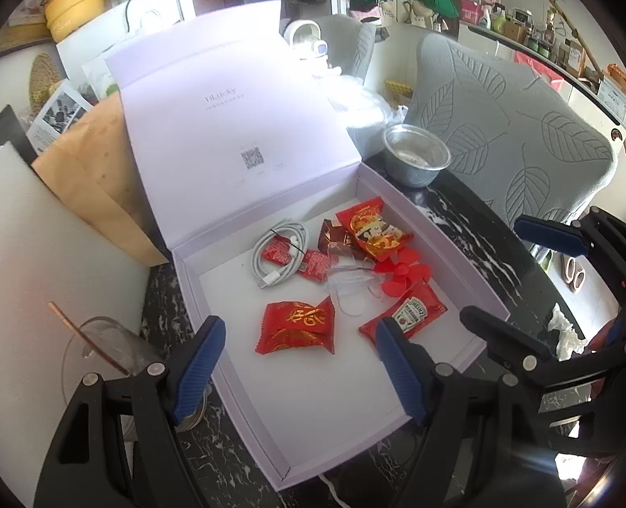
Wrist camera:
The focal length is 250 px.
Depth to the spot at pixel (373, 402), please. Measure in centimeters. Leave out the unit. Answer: 17.9
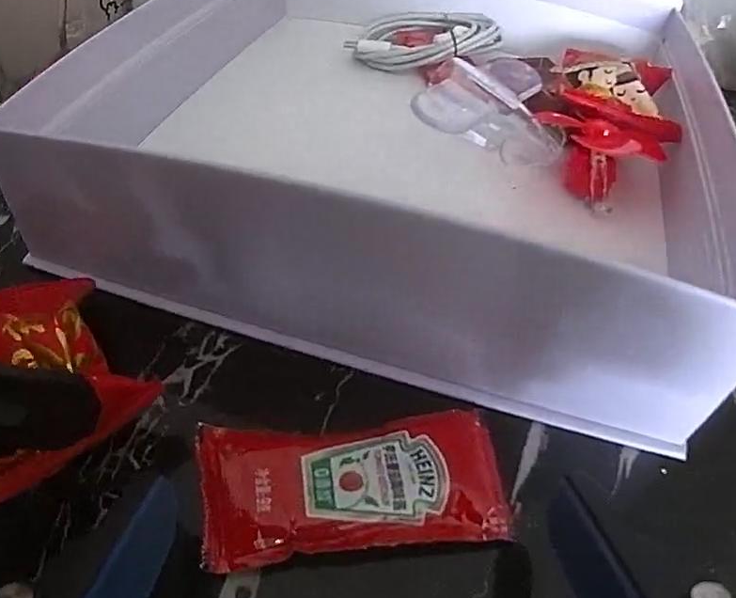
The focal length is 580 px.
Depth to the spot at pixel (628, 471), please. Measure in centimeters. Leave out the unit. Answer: 14.4
